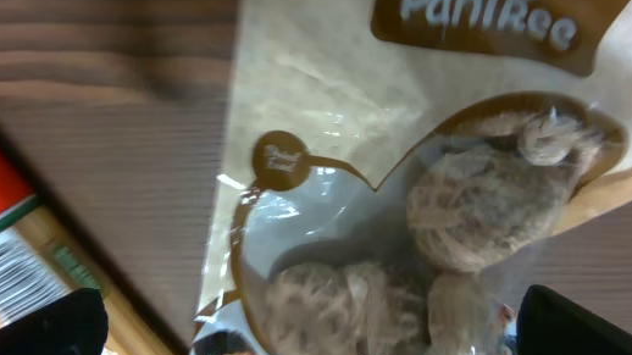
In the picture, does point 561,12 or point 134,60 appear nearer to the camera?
point 561,12

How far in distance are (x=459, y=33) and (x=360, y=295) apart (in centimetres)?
9.7

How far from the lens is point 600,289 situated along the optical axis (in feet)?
0.610

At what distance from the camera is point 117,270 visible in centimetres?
18.0

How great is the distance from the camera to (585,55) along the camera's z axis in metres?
0.120

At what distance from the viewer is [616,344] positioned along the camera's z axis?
2.52 inches

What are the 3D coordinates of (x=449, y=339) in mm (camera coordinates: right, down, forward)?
(43, 52, 131)

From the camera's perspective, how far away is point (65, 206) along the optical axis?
16.8 centimetres

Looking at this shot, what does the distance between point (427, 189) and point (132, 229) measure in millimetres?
126

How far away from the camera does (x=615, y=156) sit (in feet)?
0.393

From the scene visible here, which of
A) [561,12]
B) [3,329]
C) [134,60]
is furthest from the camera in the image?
[134,60]

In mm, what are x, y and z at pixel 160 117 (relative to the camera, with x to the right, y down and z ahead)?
(-61, -24, 152)

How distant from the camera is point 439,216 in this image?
0.434 feet

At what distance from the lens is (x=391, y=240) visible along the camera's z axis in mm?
156

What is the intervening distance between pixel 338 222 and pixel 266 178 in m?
0.033

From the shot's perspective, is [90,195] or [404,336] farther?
[90,195]

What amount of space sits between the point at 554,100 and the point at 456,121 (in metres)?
0.027
